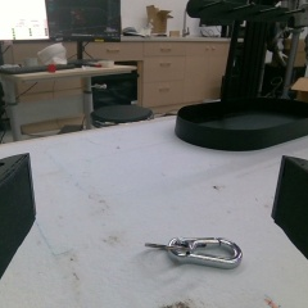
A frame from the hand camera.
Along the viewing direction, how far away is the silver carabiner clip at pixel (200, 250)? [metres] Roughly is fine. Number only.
0.19

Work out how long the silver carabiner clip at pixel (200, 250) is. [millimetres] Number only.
65

